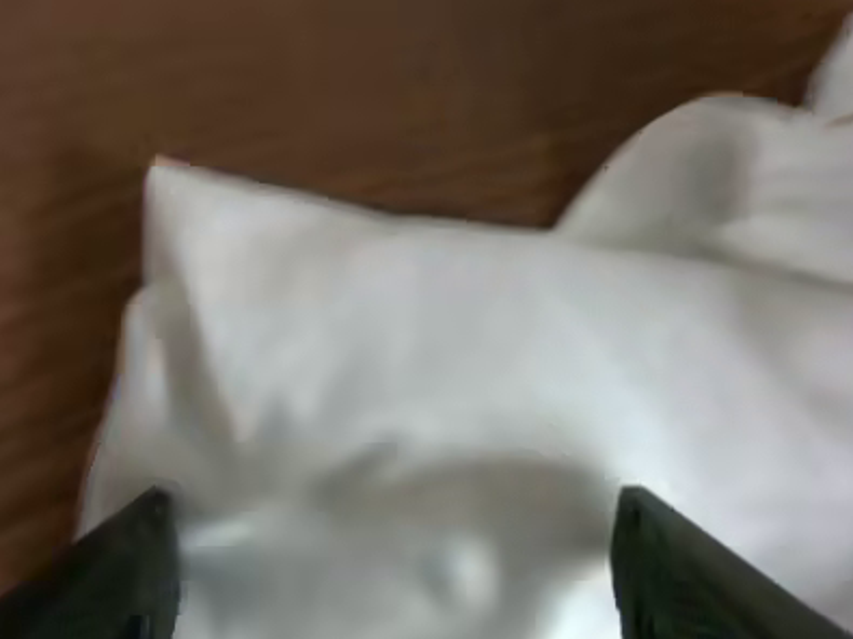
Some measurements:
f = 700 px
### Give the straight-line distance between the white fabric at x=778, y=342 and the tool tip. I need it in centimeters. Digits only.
7.6

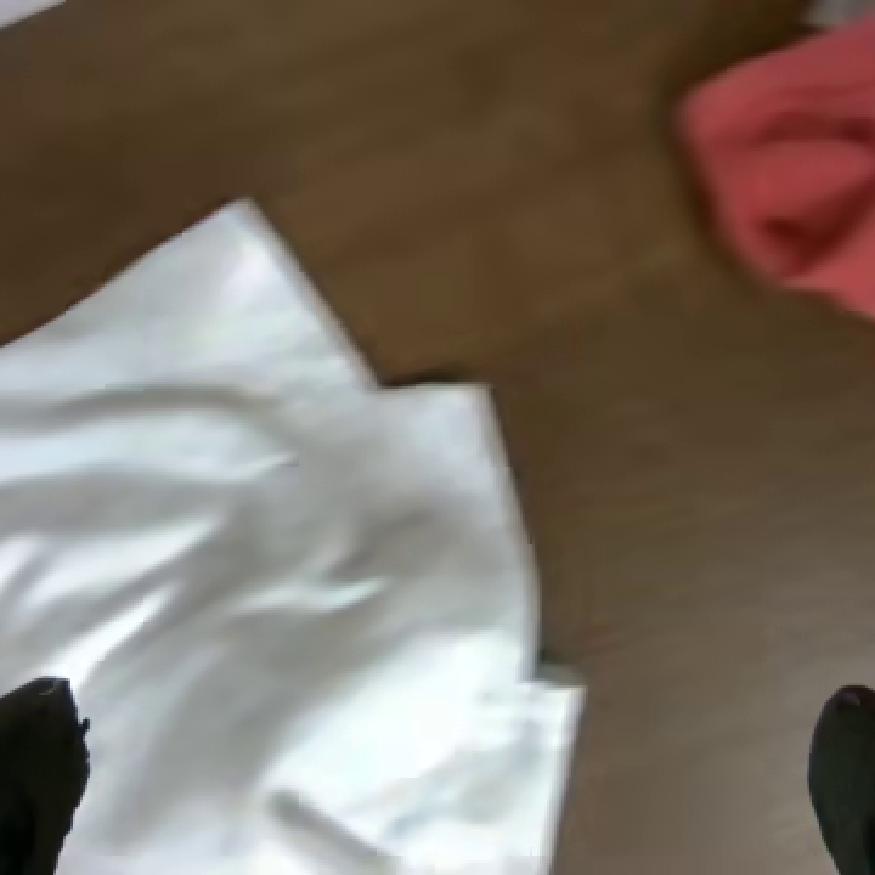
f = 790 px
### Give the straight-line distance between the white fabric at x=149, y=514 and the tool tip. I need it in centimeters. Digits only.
18.3

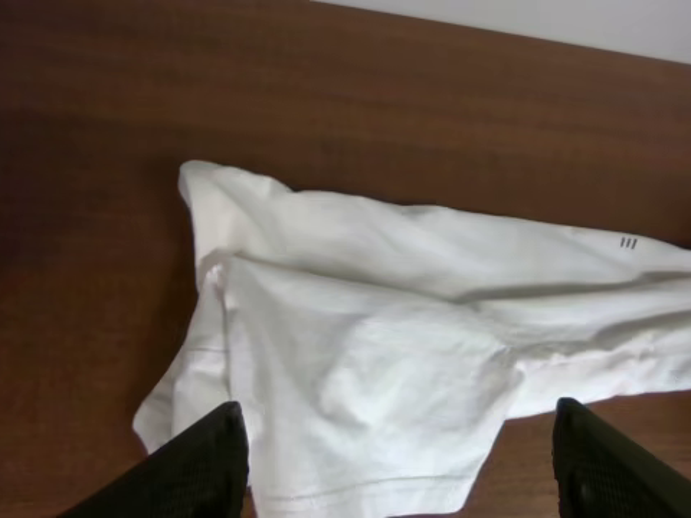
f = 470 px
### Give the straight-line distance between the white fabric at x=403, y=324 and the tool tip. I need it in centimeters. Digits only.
20.3

